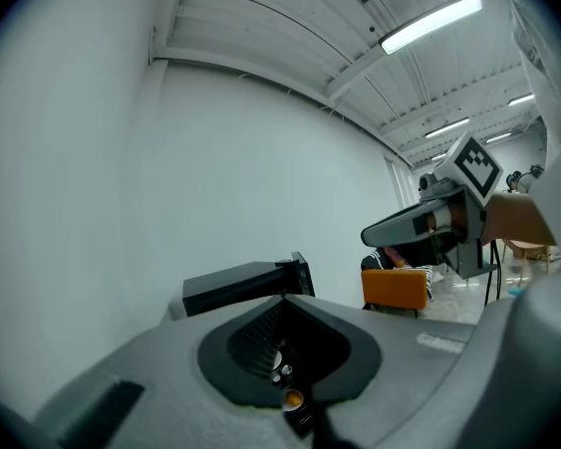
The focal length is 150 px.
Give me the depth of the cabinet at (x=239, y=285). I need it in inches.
16.9 inches.
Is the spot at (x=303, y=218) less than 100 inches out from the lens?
Yes.
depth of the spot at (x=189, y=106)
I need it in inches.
It's 31.5 inches away.
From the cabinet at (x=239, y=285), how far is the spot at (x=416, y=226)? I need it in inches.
Somewhere around 17.4 inches.
